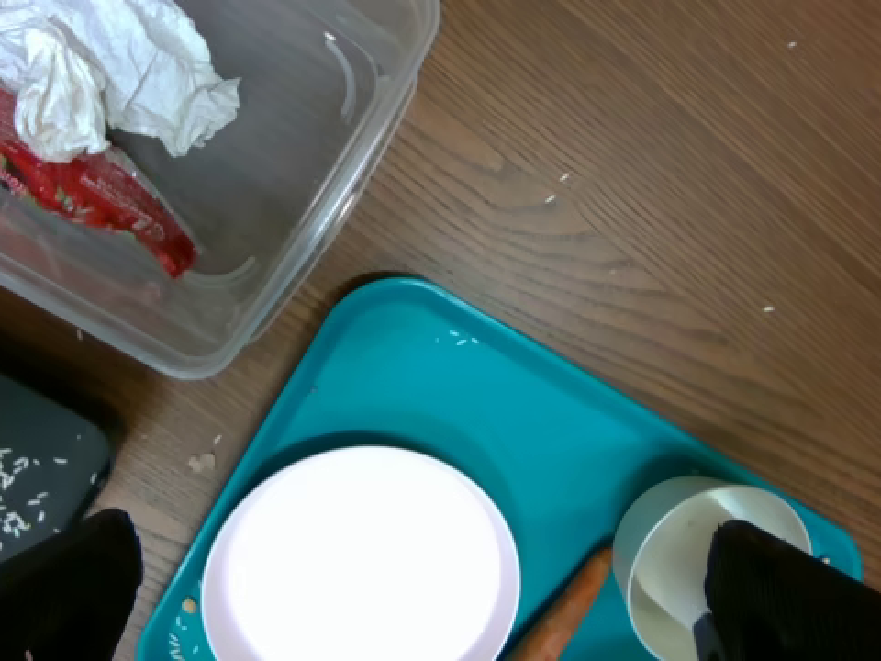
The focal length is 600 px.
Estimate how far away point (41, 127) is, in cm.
26.2
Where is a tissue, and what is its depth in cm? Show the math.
Pixel: (100, 61)
Edges: (4, 80), (237, 80)
Size in the image = 237 - 4 = 233 px
Physical size ~ 10.6 cm
Distance = focal length * physical size / size in the image = 600 * 10.6 / 233 = 27.3 cm
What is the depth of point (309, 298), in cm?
34.2
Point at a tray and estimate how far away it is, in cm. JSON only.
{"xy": [426, 379], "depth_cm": 35.6}
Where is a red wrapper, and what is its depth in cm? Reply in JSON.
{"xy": [87, 190], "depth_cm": 28.1}
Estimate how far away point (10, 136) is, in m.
0.276
